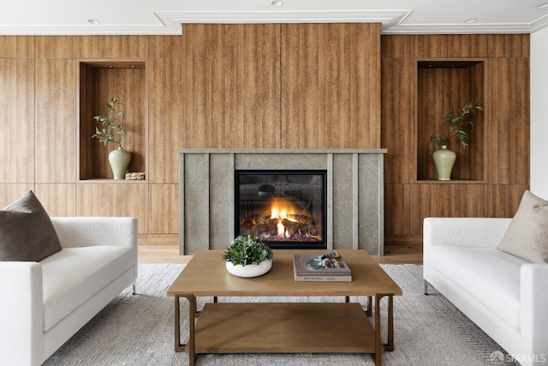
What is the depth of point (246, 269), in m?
1.89
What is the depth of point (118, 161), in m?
4.42
